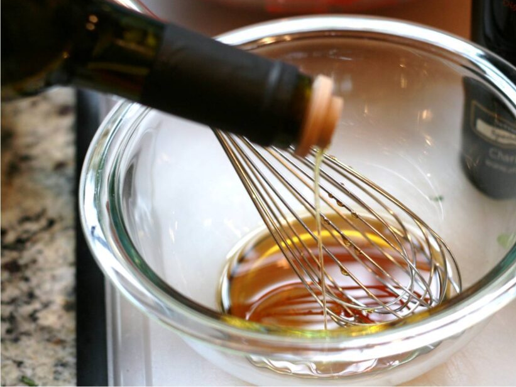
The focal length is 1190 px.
What's the depth to the metal whisk at (351, 232)? Use a full sentence.
From where the picture was taken, the metal whisk at (351, 232) is about 555 millimeters away.
Depth of the bowl rim at (349, 338) from the viewer? Use a full sentence.
In camera coordinates, the bowl rim at (349, 338) has a depth of 422 millimeters.
Check whether the point at (295, 132) lies at a greater depth than the point at (417, 109). (Y/N)
N.
Between the metal whisk at (351, 232) and the bowl rim at (349, 338), what's the distance? Use a full sentence.
From the metal whisk at (351, 232) to the bowl rim at (349, 338) it is 137 millimeters.
How far off is the point at (416, 146) from whoever took this picture? Use a full sentence.
Seen from the camera, the point at (416, 146) lies at a depth of 558 millimeters.
Could you estimate how far the point at (188, 149) is from the camera? Use a full sentence.
The distance between the camera and the point at (188, 149) comes out to 545 millimeters.
